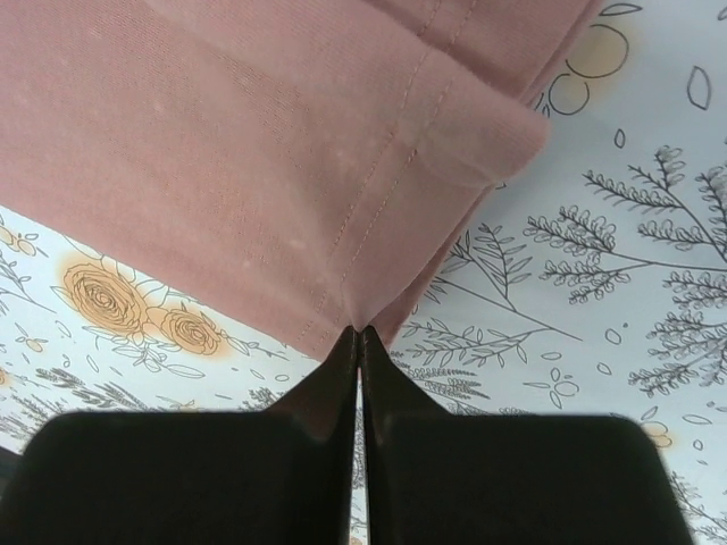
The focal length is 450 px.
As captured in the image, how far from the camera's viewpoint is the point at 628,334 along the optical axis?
14.2cm

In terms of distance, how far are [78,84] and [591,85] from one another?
0.14 meters

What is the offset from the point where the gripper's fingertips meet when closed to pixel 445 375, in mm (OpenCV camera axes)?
(33, 19, 25)

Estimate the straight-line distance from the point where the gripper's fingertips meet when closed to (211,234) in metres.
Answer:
0.06

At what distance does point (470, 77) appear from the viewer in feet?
0.31

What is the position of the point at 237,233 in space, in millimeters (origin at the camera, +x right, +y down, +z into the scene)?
(-42, -15, 147)

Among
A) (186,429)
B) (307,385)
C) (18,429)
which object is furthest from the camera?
(18,429)

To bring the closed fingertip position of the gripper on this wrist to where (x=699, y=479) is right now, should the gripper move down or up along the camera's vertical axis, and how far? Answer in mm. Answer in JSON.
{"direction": "down", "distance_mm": 61}

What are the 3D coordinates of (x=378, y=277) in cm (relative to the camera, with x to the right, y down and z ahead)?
(0.4, 0.0, 13.4)

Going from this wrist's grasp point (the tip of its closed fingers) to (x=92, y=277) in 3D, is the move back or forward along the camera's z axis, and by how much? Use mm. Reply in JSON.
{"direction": "forward", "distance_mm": 41}

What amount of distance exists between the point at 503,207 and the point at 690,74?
0.165 ft

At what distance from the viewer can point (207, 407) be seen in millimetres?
232

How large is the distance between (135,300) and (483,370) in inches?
5.83

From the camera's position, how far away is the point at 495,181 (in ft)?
0.36

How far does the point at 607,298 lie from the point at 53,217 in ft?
0.64

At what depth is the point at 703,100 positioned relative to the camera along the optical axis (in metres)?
0.10

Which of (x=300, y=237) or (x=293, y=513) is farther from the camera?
(x=300, y=237)

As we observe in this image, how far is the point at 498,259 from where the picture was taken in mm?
137

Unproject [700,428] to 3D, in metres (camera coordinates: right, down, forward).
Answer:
(0.121, 0.054, 0.159)

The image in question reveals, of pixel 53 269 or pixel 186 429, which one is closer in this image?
pixel 186 429

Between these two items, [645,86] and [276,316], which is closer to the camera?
[645,86]

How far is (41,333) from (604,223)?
0.26 meters

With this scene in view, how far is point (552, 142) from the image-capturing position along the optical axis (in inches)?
4.45

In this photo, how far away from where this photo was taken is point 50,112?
138mm

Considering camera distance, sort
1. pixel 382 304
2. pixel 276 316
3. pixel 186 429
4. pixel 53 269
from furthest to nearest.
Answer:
1. pixel 53 269
2. pixel 276 316
3. pixel 382 304
4. pixel 186 429

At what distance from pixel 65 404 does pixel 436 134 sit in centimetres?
28.3

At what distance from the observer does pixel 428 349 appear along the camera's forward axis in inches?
6.60
